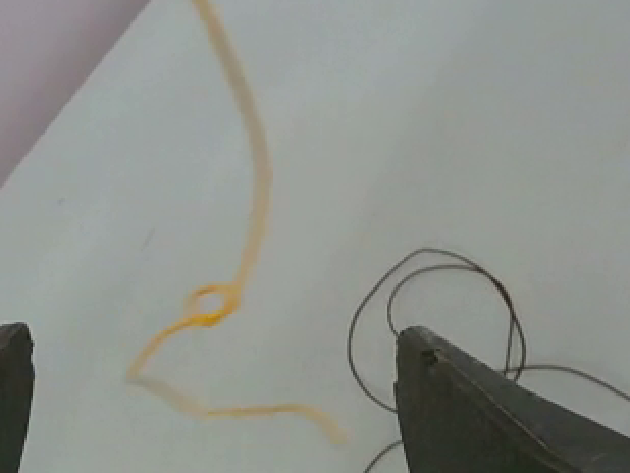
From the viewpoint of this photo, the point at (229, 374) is 0.60 meters away.
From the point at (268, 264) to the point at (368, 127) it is 0.15 meters.
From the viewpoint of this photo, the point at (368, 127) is 0.71 meters away.
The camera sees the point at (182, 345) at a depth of 0.63 meters.
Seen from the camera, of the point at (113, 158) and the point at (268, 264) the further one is the point at (113, 158).
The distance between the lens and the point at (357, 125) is 0.71 meters.
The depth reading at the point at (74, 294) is 0.71 meters.
